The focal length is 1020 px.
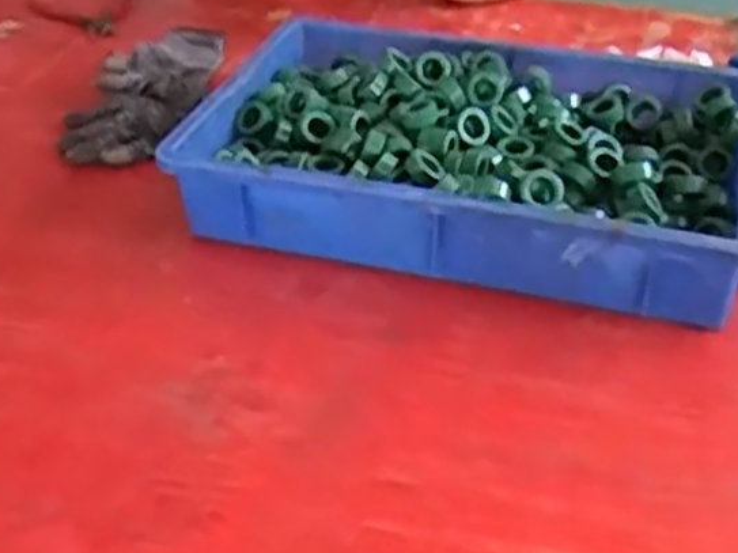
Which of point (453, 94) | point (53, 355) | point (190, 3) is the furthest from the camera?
point (190, 3)

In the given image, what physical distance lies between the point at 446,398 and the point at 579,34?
24.37 inches

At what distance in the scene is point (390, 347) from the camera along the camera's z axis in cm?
69.8

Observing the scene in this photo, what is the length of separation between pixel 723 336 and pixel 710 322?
0.01 meters

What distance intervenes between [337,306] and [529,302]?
139mm

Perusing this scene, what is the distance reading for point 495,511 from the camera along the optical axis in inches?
22.59

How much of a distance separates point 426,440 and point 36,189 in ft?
1.49

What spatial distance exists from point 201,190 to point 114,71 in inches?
11.28

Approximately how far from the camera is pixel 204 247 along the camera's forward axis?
2.621 ft

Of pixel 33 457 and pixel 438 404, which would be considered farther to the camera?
pixel 438 404

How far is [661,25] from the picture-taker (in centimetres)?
115.2

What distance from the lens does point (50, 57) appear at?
110.5 centimetres

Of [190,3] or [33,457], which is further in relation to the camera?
[190,3]

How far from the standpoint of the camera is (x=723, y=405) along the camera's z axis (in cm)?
64.2

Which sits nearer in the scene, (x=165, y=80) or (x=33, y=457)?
(x=33, y=457)

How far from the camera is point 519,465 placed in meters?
0.60

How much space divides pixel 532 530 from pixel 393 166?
30.4cm

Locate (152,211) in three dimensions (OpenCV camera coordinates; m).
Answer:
(-0.178, -0.054, 0.838)

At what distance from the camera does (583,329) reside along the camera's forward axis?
2.340 ft

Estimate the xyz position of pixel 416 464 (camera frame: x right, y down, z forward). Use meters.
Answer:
(0.028, 0.110, 0.600)

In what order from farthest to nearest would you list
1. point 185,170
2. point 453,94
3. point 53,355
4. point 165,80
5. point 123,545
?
point 165,80 → point 453,94 → point 185,170 → point 53,355 → point 123,545

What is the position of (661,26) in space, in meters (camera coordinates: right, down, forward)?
(0.331, -0.284, 1.147)

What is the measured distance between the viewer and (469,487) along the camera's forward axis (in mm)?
588
